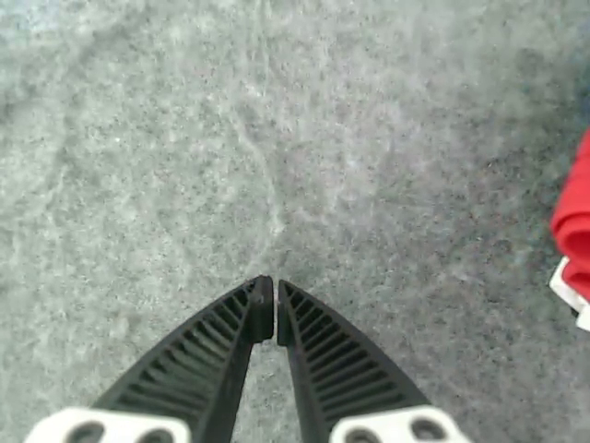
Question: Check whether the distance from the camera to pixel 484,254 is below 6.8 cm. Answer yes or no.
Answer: no

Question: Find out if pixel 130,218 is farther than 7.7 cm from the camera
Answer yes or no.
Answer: yes

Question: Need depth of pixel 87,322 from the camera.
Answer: It's 14.4 cm away.

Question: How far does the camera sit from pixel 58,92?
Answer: That's 15.8 cm.

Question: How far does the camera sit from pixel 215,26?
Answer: Approximately 16.3 cm.

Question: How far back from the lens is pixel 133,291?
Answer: Depth: 14.6 cm.

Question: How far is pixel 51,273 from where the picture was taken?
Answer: 14.7 cm or so.

